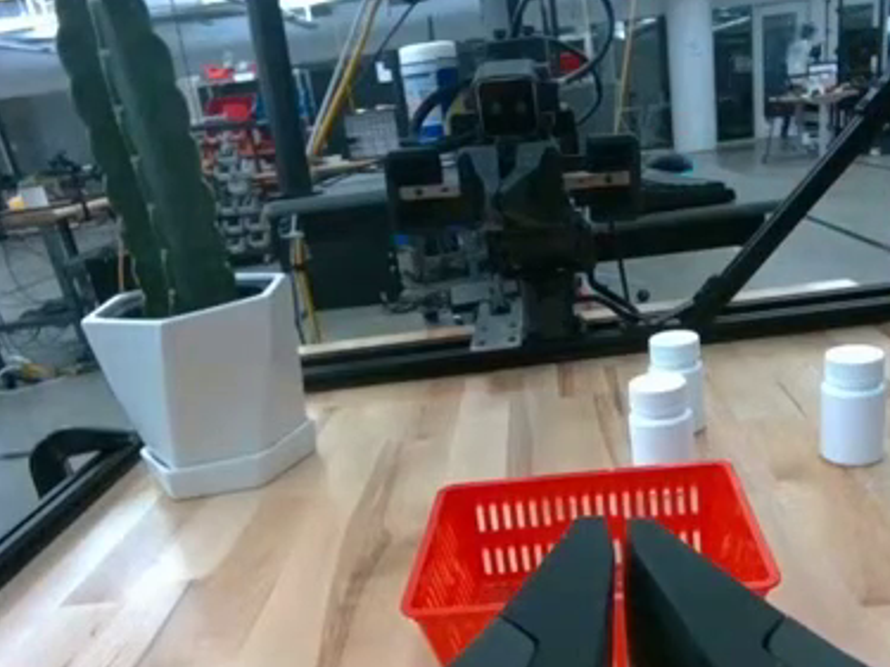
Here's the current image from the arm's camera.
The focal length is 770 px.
In the left-right direction, how far is the white-capped bottle at <675, 342> from the fingers in cm? Format: JSON Use signs: + is right.
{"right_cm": 7.6}
Camera view: the red basket at <501, 518> left or right of the gripper? Format: JSON
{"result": "left"}
how much further forward from fingertips to the white-capped bottle at <675, 342>
[cm] Format: JSON
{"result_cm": 42.1}
How far does the hand need to go straight ahead to be even with the red basket at <501, 518> in cm? Format: JSON
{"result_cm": 26.7}
